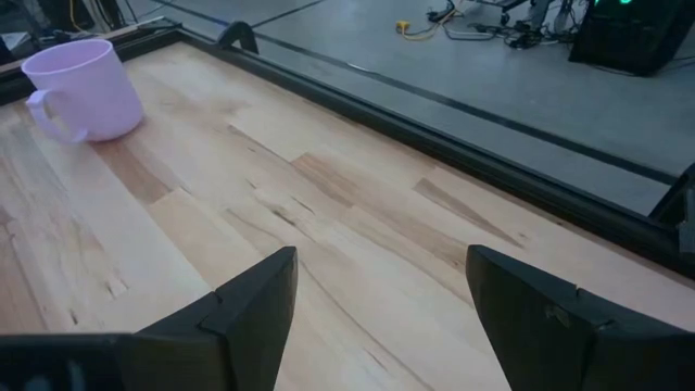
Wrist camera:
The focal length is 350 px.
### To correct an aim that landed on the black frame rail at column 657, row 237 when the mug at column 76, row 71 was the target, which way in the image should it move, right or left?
left

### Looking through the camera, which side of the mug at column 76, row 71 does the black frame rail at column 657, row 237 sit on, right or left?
right

